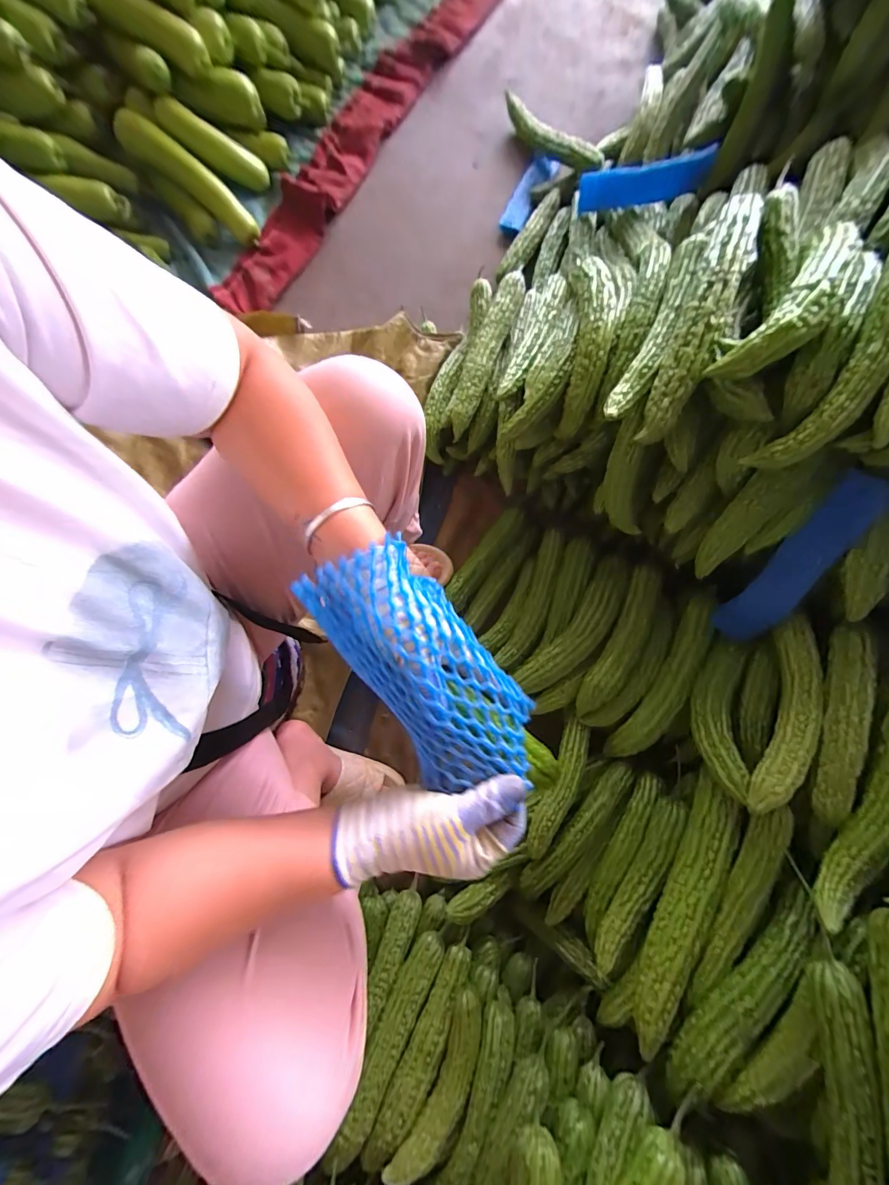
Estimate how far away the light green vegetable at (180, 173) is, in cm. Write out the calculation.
Opposite edges: (114, 117), (260, 234)
Physical size ≈ 38.2 cm
Size in pixels = √((260 - 114)² + (234 - 117)²) = 187 px
Focal length ≈ 400 px
Distance from the camera = focal length · physical size / size in pixels = 400 · 38.2 / 187 = 81.7 cm
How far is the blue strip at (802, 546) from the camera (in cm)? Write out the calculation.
Opposite edges: (881, 478), (728, 638)
Physical size ≈ 26.8 cm
Size in pixels = √((881 - 728)² + (638 - 478)²) = 221 px
Distance from the camera = focal length · physical size / size in pixels = 400 · 26.8 / 221 = 48.5 cm
